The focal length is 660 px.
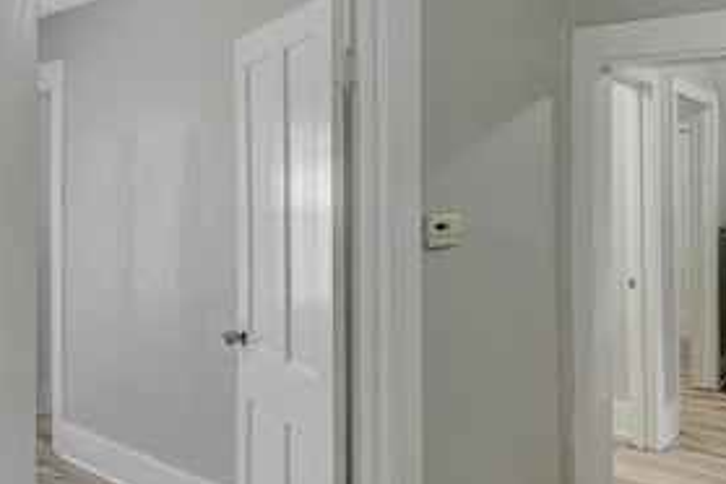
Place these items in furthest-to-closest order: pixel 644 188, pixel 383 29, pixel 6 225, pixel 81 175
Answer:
1. pixel 81 175
2. pixel 644 188
3. pixel 383 29
4. pixel 6 225

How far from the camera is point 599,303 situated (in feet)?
8.52

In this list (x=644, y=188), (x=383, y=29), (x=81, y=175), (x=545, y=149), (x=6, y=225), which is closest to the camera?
(x=6, y=225)

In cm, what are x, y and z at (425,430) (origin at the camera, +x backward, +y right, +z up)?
(-197, 20, -53)

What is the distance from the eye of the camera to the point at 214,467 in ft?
10.7

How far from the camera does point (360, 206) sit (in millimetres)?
1826

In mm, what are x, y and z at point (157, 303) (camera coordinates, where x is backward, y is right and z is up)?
(-3549, -900, -263)

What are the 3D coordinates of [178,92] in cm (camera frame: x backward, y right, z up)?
(-335, -80, 72)

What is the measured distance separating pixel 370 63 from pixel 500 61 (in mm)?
592

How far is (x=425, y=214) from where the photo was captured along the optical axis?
192 centimetres

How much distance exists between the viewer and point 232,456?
318cm

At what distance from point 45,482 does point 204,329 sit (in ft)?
4.25

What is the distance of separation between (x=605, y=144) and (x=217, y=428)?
6.82ft

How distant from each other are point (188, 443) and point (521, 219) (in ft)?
6.42

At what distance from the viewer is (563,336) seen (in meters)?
2.55

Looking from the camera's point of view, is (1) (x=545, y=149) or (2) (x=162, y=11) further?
(2) (x=162, y=11)

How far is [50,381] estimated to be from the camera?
4767mm

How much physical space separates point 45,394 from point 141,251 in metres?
1.91

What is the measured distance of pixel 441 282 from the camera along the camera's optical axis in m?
1.98

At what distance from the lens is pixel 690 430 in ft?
12.0

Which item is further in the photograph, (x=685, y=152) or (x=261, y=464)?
(x=685, y=152)

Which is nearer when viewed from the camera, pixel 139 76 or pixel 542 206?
pixel 542 206

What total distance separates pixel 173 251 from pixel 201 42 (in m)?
0.97
